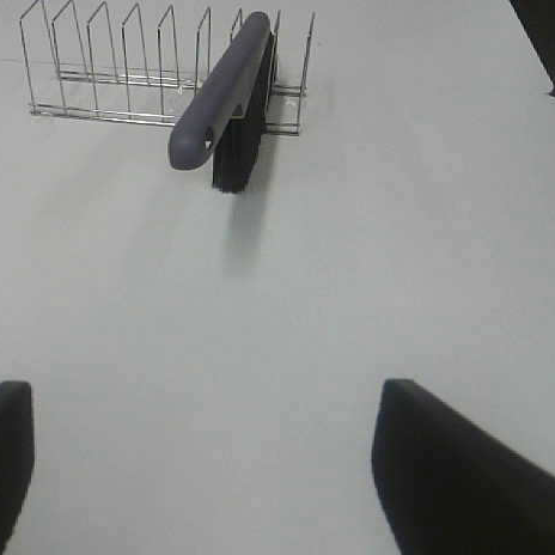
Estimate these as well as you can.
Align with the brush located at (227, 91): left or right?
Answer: right
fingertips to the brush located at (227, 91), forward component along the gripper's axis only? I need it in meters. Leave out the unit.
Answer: 0.354
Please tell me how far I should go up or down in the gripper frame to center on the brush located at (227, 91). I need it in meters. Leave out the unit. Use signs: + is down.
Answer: -0.035
